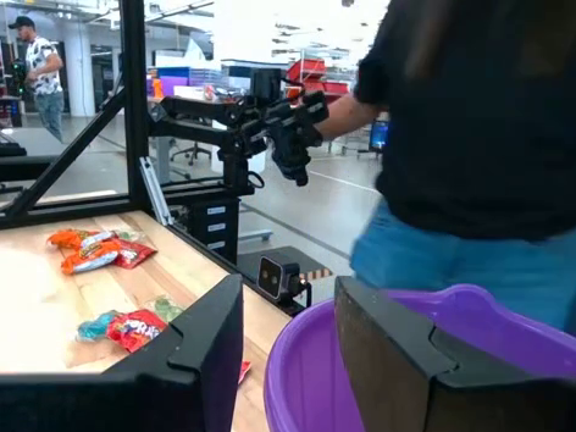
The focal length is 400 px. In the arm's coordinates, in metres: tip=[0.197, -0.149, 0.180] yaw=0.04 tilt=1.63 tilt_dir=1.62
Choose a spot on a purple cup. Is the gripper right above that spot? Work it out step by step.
Purple cup: at (503, 327)
Spot straight below the gripper: below the image
Error right in the image ≈ 0.128 m
Error up in the image ≈ 0.087 m
Image right, in the arm's axes = (cos(yaw), sin(yaw)) = (cos(0.04), sin(0.04)) = (0.999, 0.040)
Image up, in the arm's axes = (-sin(yaw), cos(yaw)) = (-0.040, 0.999)
Move = error right × image right + error up × image up = 0.128 × (0.999, 0.040) + 0.087 × (-0.040, 0.999) = (0.124, 0.092) m
Target = tip + move = (0.197, -0.149) + (0.124, 0.092) = (0.321, -0.057) m
Length of the move = √(0.124² + 0.092²) = 0.154 m
Lined up (within 0.02 m)? 0.154 ≥ 0.02, so no
